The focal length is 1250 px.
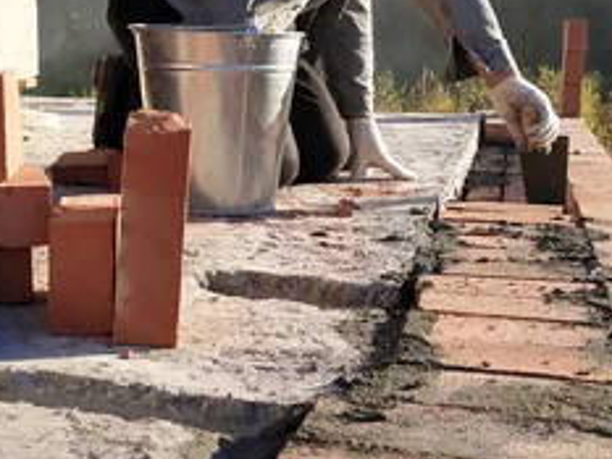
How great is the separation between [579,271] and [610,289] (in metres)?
0.17

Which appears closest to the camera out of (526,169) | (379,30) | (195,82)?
(195,82)

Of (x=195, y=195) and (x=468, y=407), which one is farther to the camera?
(x=195, y=195)

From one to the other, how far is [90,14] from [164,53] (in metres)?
28.8

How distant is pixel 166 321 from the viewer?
221 centimetres

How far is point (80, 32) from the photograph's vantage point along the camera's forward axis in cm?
3100

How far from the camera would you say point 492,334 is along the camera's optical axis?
2304 mm

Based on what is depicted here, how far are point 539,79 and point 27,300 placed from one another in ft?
66.1

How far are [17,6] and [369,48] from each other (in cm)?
250

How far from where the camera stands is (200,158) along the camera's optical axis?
3.40 metres

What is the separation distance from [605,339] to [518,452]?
24.8 inches

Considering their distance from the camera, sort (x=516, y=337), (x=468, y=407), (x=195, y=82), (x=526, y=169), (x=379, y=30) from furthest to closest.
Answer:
(x=379, y=30) → (x=526, y=169) → (x=195, y=82) → (x=516, y=337) → (x=468, y=407)

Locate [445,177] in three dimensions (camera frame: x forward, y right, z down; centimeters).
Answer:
(430, 46, -18)

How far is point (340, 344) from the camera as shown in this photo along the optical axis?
2276mm

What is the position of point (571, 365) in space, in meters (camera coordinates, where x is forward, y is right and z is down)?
(2.14, 0.43, 0.22)

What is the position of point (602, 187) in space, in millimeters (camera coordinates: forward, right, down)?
(4379, 988, -144)

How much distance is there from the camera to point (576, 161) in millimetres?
5300

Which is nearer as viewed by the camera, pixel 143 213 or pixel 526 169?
pixel 143 213

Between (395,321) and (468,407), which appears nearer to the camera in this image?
(468,407)

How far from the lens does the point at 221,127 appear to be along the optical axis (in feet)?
11.0

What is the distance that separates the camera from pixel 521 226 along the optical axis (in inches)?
134

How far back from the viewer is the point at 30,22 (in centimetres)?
635

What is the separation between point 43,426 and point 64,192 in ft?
6.12
